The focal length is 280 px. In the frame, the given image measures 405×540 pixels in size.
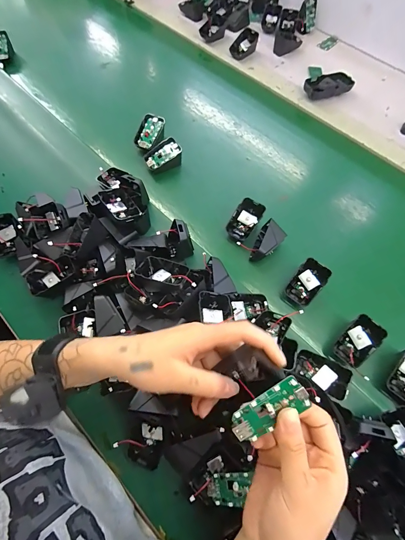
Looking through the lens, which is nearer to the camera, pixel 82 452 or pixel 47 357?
pixel 47 357

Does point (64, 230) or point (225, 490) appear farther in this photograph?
point (64, 230)

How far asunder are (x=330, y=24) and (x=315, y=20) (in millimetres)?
43

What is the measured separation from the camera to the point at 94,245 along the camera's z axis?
42.3 cm

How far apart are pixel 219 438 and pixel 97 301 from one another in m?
0.231

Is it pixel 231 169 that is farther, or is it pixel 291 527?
pixel 231 169

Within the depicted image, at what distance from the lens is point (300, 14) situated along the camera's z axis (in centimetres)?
72.9

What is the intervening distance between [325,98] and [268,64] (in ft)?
0.592

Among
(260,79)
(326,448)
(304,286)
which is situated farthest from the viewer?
(260,79)

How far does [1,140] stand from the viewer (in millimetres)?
593

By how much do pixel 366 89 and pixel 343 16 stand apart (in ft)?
0.808

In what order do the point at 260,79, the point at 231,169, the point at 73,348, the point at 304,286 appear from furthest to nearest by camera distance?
1. the point at 260,79
2. the point at 231,169
3. the point at 304,286
4. the point at 73,348

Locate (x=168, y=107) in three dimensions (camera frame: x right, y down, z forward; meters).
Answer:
(-0.138, -0.660, 1.138)

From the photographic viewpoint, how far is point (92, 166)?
54.9 cm

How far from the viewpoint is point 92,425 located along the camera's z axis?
0.377m

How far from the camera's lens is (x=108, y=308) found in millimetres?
384

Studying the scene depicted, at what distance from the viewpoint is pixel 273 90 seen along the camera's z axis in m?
0.639

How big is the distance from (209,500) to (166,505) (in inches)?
2.05

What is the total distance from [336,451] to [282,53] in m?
0.854

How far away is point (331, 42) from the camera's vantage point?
0.738m

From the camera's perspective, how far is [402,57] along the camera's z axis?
75.1 centimetres

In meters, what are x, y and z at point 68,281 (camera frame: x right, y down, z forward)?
(-0.199, 0.017, 0.416)

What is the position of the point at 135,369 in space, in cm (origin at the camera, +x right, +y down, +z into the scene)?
(-5.7, 8.5, 23.8)
